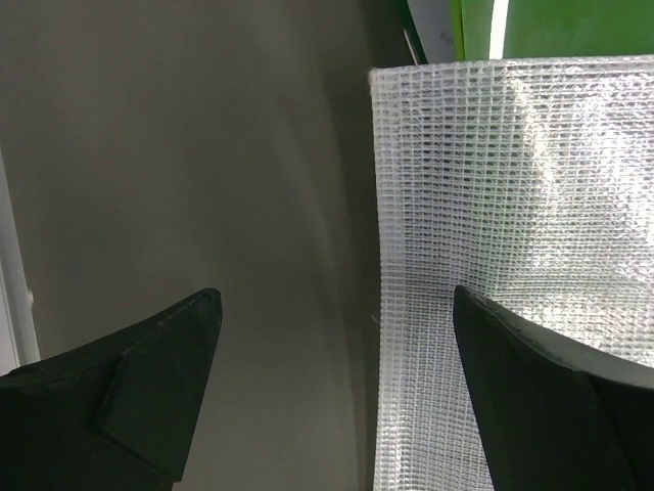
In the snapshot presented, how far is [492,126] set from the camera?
11.6 cm

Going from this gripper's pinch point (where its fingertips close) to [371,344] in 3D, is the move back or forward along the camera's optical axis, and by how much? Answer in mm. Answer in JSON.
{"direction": "forward", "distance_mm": 24}

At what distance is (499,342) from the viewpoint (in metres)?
0.106

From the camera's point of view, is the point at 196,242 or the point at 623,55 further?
the point at 196,242

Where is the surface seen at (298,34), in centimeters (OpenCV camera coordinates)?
(-1.2, -7.7, 14.5)

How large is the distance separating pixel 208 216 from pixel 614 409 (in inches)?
5.81

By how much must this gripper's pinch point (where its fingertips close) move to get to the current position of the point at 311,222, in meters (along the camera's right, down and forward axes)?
(-0.010, -0.029, 0.015)

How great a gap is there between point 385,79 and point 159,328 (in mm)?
95

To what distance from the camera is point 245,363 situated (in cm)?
17.2

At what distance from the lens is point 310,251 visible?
0.168 metres

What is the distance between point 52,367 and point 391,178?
0.101 metres

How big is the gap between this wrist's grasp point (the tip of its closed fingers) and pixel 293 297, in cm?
2.9

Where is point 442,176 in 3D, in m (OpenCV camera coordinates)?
(0.035, -0.022, 0.125)

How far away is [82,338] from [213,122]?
4.05 inches

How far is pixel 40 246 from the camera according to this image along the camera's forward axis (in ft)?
0.521

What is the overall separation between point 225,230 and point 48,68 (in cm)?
9.5

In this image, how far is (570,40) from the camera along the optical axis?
0.115 metres

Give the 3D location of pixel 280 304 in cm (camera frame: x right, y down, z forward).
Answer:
(-2.2, 2.5, 17.3)

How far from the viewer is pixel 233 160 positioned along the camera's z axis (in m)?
0.164

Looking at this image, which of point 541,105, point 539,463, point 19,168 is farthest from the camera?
point 19,168

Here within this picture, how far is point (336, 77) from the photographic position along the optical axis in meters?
0.144

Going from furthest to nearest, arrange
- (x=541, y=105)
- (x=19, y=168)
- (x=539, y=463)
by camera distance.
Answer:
1. (x=19, y=168)
2. (x=541, y=105)
3. (x=539, y=463)

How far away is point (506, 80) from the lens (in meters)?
0.111

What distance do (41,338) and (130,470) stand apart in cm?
10.4

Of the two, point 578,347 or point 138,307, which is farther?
point 138,307

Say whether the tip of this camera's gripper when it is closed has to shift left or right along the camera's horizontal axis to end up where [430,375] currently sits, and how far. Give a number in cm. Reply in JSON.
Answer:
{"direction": "right", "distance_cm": 3.5}
